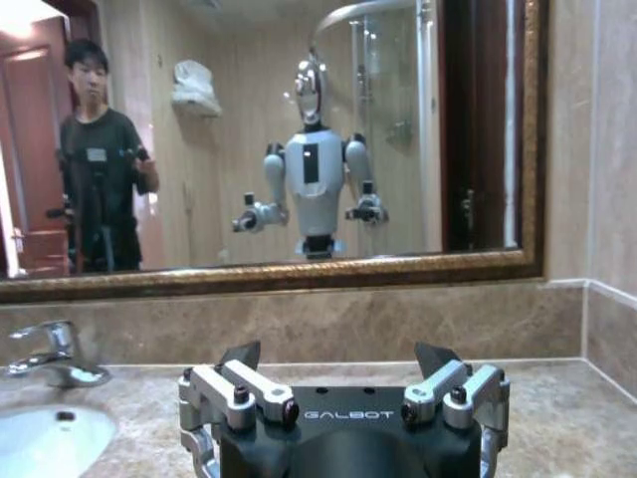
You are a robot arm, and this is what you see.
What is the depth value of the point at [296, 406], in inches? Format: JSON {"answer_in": 5.0}
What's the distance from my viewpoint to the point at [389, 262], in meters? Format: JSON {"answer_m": 0.681}
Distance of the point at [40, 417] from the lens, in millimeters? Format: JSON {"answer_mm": 710}
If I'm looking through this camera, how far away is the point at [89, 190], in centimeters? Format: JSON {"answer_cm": 155.6}
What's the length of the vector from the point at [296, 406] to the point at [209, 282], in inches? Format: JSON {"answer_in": 26.5}
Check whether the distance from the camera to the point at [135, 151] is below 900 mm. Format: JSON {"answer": false}
